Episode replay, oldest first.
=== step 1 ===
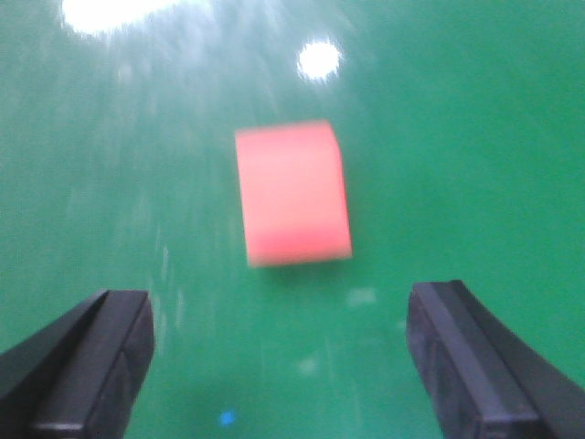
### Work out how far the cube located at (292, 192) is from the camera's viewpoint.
It's 15.2 cm away.

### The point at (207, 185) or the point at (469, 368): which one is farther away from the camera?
The point at (207, 185), it's more distant.

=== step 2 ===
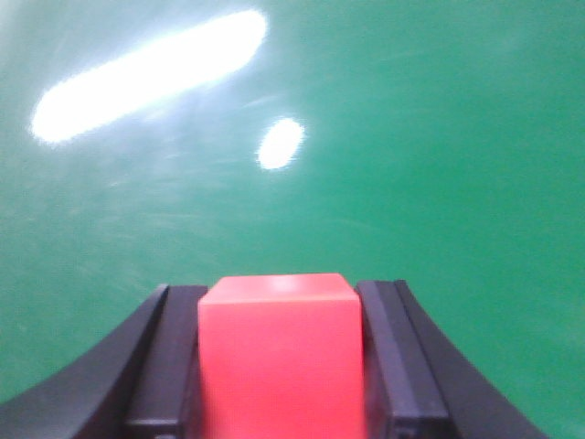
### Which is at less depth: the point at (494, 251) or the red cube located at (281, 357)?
The red cube located at (281, 357) is the nearer one.

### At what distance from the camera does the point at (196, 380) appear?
Somewhere near 8.8 cm.

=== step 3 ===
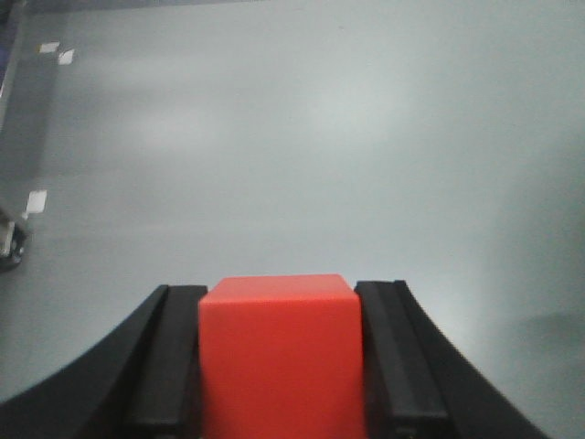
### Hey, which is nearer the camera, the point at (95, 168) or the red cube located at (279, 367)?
The nearer one is the red cube located at (279, 367).

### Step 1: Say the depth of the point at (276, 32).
Around 18.7 cm.

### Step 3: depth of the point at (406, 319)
Roughly 9.3 cm.

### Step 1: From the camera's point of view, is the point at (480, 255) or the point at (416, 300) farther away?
It's the point at (480, 255).

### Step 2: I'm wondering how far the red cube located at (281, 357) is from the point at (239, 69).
~29.1 cm

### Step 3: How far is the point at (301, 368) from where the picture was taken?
Maybe 9.2 cm.

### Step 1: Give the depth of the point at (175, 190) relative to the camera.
Approximately 18.3 cm.

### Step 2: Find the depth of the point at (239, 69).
About 35.0 cm from the camera.

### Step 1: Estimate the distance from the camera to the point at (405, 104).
18.4 cm or so.

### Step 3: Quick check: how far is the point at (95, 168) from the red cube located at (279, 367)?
It comes to 138.2 cm.

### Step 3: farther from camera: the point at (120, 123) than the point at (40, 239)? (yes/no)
yes

